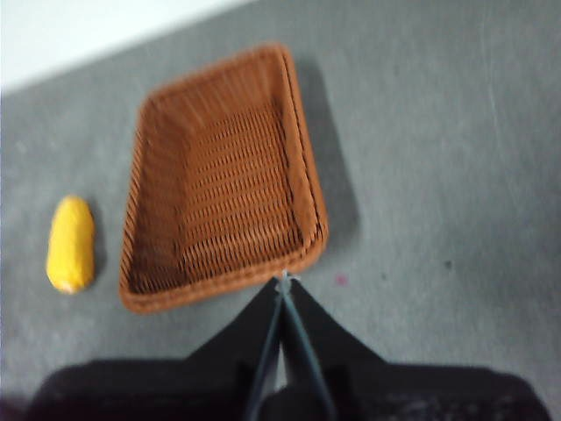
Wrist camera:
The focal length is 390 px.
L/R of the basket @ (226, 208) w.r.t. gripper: Left.
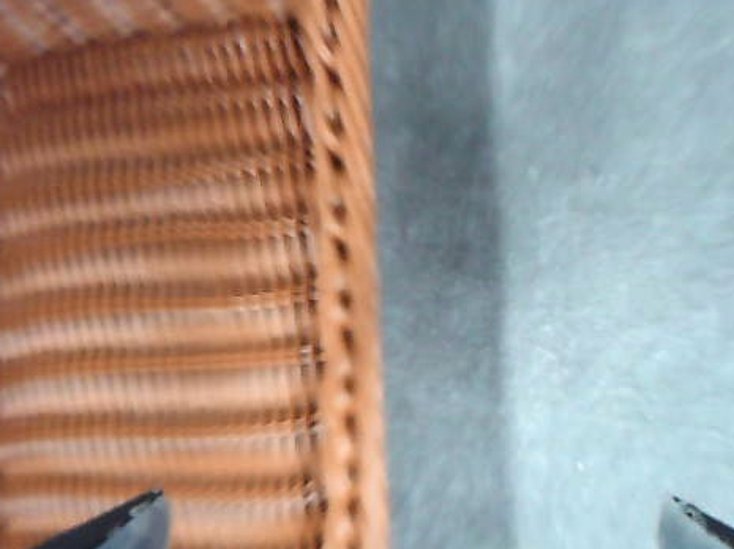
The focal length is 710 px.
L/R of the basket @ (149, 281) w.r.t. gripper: Left.
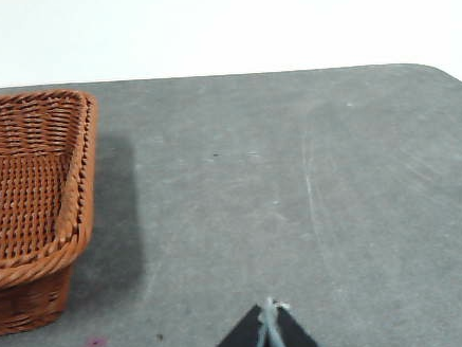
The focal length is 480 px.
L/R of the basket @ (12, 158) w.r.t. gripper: Left.
